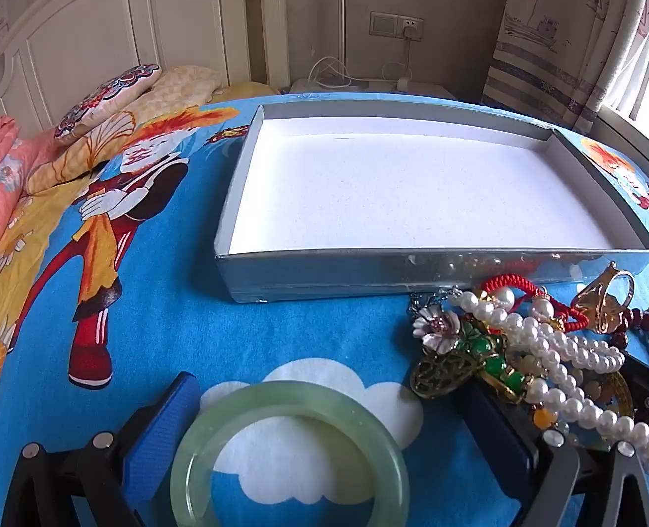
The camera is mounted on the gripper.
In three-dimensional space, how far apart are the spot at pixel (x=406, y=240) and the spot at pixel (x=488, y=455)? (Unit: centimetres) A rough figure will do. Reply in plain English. From the spot at pixel (x=406, y=240) to the spot at pixel (x=488, y=455) it is 11 centimetres.
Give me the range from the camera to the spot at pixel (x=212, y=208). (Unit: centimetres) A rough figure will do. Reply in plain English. Along the camera's viewing axis, the spot at pixel (x=212, y=208) is 19 centimetres out.
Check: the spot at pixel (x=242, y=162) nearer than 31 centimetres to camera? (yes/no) yes
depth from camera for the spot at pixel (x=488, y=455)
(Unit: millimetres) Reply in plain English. The spot at pixel (x=488, y=455) is at a depth of 73 millimetres.
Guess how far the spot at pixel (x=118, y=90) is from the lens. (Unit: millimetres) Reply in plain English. The distance from the camera to the spot at pixel (x=118, y=90) is 572 millimetres.
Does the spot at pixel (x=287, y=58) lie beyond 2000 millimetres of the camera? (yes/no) no
